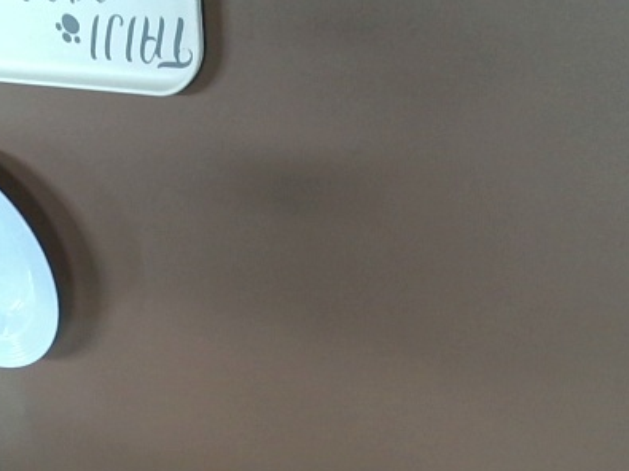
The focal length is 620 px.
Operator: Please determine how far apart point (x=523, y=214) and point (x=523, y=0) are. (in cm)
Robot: Approximately 11.5 centimetres.
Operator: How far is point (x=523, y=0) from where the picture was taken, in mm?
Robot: Approximately 326 millimetres.
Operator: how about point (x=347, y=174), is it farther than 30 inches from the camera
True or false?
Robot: False.
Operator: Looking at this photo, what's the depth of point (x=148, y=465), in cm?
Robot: Approximately 59.8 centimetres.
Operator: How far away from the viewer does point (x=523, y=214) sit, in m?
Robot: Approximately 0.369 metres.
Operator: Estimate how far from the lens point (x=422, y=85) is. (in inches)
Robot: Approximately 14.1 inches.
